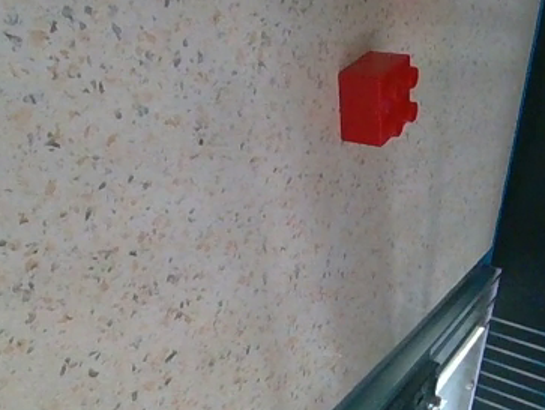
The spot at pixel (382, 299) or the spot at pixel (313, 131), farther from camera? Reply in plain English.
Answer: The spot at pixel (382, 299) is further away.
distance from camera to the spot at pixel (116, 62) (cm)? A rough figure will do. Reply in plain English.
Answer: It's roughly 15 cm from the lens.
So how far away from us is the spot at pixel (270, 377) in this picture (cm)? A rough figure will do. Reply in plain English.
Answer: Approximately 26 cm.
